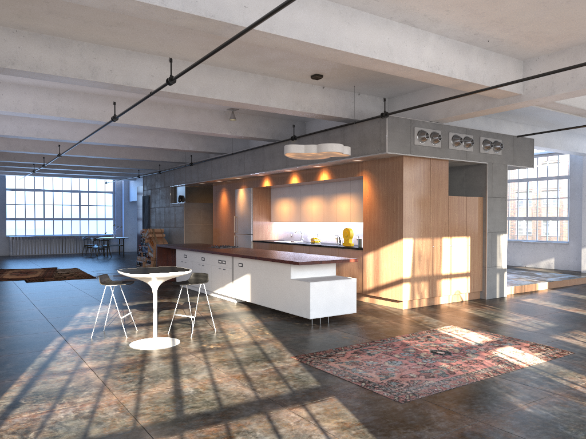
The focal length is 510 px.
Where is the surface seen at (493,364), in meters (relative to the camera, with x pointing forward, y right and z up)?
(5.54, 1.95, -1.47)

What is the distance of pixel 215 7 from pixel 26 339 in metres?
4.97

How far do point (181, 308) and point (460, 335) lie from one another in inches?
191

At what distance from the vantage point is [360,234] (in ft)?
36.2

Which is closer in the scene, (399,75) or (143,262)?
(399,75)

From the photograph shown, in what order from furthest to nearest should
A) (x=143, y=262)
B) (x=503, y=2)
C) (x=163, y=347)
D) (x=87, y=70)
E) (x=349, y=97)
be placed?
(x=143, y=262), (x=349, y=97), (x=87, y=70), (x=163, y=347), (x=503, y=2)

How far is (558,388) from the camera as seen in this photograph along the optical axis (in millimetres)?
4771

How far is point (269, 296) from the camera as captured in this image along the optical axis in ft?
28.0

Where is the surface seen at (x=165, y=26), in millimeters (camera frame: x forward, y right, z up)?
(6227, -1839, 2509)

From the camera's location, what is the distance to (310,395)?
4.58m

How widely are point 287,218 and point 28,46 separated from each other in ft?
24.7

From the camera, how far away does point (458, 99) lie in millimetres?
8565

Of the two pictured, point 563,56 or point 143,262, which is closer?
point 563,56

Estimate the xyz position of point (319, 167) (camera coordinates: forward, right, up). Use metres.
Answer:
(10.79, 0.11, 1.35)

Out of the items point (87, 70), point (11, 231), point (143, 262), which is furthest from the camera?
point (11, 231)

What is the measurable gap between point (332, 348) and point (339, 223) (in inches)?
222

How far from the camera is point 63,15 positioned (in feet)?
19.3

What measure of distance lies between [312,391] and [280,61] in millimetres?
4994

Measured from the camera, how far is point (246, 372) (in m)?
5.25

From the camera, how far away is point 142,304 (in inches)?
372

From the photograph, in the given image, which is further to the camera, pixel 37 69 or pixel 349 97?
pixel 349 97

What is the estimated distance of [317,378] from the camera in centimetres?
506

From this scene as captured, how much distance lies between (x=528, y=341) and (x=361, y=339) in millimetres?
2131
